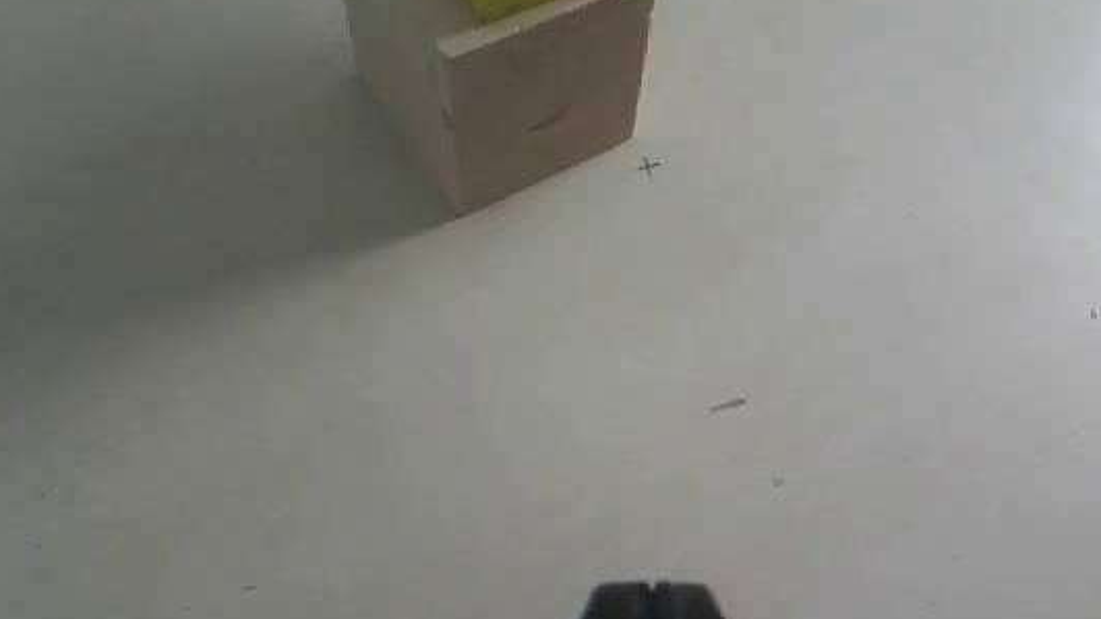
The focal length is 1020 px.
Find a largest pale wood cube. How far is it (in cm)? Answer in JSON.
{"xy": [510, 102], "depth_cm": 33.7}
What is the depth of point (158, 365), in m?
0.336
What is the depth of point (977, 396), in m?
0.365
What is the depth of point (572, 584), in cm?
31.8
